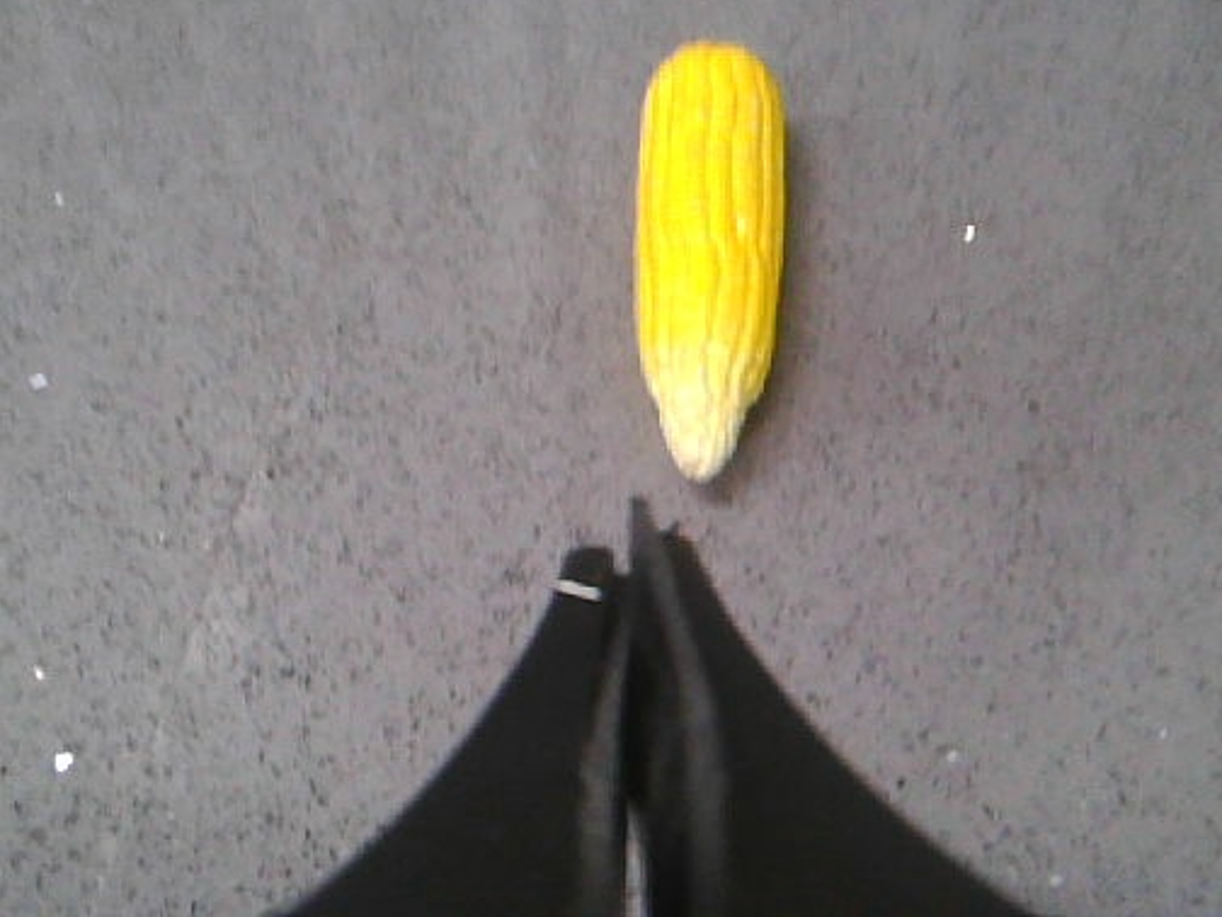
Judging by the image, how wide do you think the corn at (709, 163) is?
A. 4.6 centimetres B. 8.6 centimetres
A
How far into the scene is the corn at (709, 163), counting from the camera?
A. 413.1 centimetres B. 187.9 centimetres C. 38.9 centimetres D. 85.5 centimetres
C
